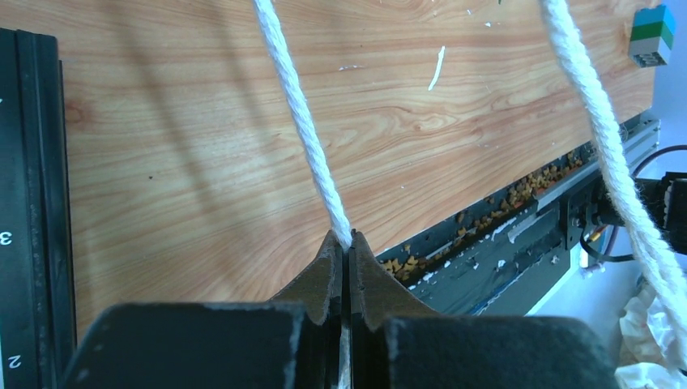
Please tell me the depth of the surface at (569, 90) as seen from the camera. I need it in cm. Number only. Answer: 37.7
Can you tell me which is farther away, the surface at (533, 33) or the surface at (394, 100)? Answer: surface at (533, 33)
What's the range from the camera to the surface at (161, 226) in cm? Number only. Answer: 14.8
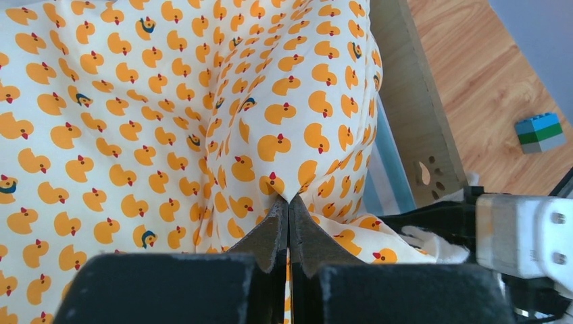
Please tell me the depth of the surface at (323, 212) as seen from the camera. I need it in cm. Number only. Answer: 17.2
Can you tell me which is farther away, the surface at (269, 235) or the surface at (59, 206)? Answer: surface at (59, 206)
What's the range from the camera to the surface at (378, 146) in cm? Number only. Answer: 35.2
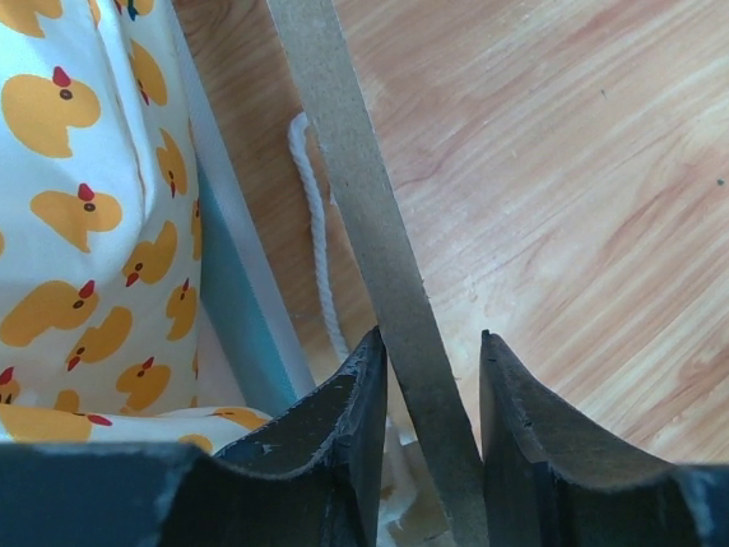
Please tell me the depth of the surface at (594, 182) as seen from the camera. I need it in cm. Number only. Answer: 26.9
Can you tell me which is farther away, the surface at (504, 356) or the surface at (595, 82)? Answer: surface at (595, 82)
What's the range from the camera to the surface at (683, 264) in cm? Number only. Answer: 27.5
